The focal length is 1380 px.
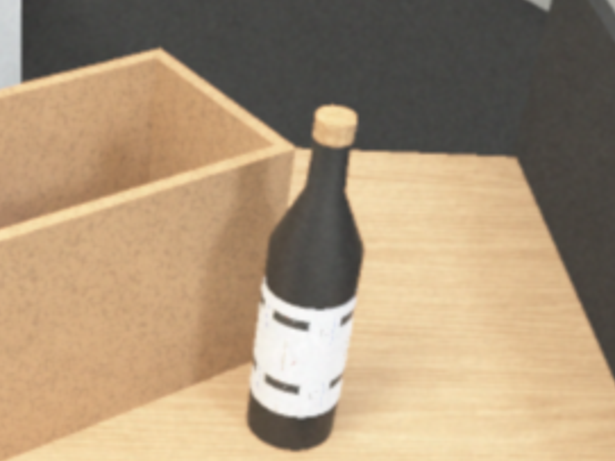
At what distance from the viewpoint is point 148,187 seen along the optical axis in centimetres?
106.7

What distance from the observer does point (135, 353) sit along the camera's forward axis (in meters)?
1.142

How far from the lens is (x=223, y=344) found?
121.3cm

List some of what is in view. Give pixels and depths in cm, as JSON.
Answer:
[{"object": "bottle", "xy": [307, 298], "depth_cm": 107.1}]

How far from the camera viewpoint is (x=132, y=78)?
1.244m

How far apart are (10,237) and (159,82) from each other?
31.3 centimetres

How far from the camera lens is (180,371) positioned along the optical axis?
1.193m

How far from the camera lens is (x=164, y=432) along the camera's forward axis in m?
1.159

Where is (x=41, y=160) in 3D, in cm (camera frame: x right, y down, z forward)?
(-23.7, -6.4, 122.2)

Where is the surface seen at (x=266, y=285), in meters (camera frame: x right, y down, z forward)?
(-0.032, 0.043, 1.095)

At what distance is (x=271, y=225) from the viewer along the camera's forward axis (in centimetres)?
117.3

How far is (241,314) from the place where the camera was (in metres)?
1.208
